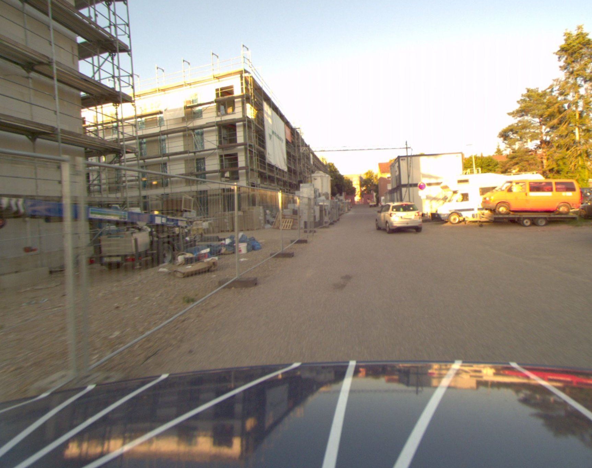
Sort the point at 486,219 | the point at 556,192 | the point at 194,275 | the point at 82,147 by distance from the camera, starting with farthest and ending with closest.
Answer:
the point at 486,219 > the point at 556,192 > the point at 82,147 > the point at 194,275

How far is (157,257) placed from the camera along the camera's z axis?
10216 mm

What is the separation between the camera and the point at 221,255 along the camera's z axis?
35.3ft

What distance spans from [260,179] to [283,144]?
811cm

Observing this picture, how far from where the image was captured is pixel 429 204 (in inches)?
1065

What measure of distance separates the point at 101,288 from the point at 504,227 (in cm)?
1698

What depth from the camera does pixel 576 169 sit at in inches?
1152

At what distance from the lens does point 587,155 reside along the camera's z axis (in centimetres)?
2872

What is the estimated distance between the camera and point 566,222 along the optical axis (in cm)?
1460

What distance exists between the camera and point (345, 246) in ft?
39.8

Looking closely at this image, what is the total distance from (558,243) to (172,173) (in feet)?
103

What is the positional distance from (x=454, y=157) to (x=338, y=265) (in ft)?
76.8

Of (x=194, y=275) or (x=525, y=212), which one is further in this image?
(x=525, y=212)

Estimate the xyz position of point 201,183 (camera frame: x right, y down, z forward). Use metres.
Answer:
(-8.25, -4.67, 30.10)

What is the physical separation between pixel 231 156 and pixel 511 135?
3999 cm

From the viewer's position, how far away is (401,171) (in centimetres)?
2729

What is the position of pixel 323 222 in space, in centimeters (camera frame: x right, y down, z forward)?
(213, -87, 2262)

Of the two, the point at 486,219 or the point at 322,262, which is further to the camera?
the point at 486,219

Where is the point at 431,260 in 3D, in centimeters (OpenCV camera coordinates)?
(378, 75, 822)

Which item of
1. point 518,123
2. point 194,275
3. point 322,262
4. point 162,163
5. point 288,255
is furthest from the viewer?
point 518,123

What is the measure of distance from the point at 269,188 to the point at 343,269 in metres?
23.2

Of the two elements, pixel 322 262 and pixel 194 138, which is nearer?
pixel 322 262

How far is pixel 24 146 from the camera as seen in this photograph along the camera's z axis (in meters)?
10.7
